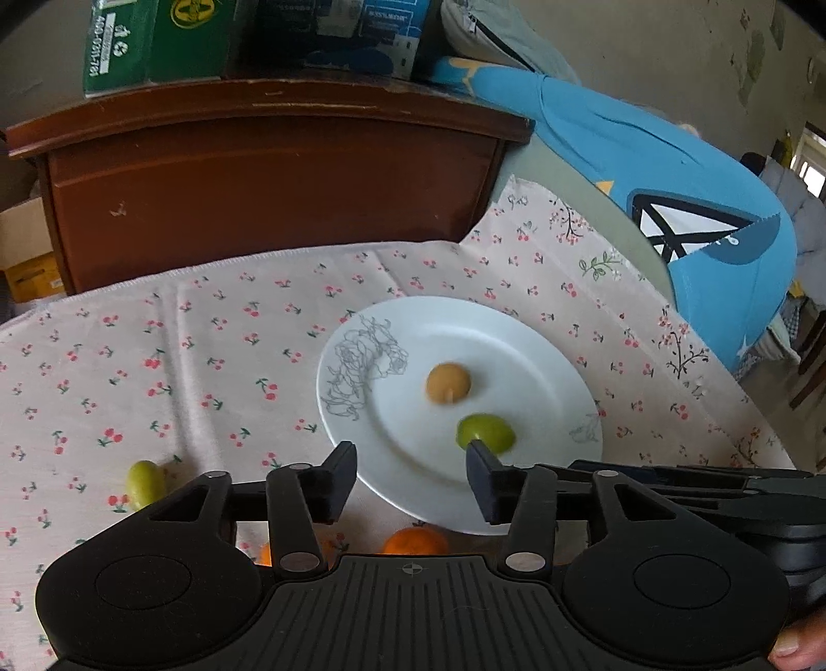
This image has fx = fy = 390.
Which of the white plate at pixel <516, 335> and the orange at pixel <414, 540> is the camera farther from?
That's the white plate.
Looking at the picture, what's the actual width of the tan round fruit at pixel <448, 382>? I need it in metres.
Approximately 0.032 metres.
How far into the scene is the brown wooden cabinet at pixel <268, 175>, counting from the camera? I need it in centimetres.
It's about 28.5 centimetres away.
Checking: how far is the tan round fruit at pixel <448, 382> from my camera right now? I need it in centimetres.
It's about 25.8 centimetres away.
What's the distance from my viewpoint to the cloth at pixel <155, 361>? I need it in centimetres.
Estimated at 22.9 centimetres.
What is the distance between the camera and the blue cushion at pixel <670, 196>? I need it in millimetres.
Maybe 253 millimetres.
